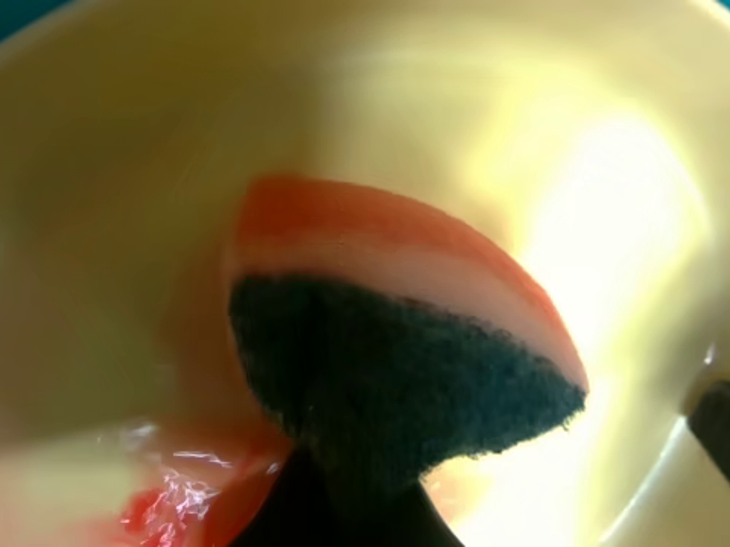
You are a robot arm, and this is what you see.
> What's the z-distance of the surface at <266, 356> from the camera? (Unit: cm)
approximately 8.1 cm
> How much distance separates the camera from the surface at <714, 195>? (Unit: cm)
approximately 10.2 cm
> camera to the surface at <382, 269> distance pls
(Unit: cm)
approximately 7.8 cm
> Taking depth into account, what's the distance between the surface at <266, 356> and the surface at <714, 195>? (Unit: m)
approximately 0.094 m
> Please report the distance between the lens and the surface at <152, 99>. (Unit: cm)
approximately 6.6 cm
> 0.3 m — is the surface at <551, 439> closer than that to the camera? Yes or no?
yes
